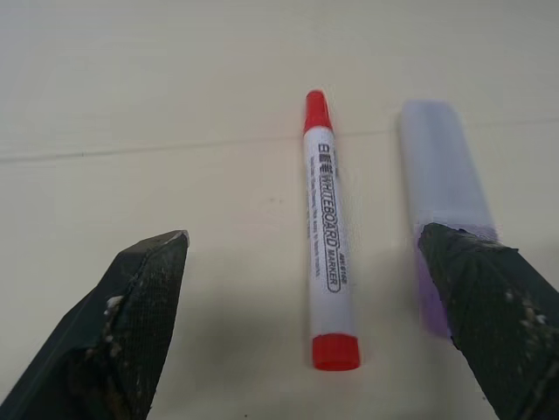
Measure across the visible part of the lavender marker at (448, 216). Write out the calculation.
Physical size ≈ 3.1 cm
Endpoints: (408, 222), (489, 211)
Size in the image = √((489 - 408)² + (222 - 211)²) = 82 px
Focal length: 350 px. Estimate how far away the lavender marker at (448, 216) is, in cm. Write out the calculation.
Depth = focal length × physical size / size in the image = 350 × 3.1 / 82 = 13.2 cm
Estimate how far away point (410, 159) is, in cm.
15.3
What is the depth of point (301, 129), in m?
0.183
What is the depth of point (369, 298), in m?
0.124
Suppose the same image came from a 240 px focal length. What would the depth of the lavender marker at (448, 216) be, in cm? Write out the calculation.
Depth = focal length × physical size / size in the image = 240 × 3.1 / 82 = 9.1 cm
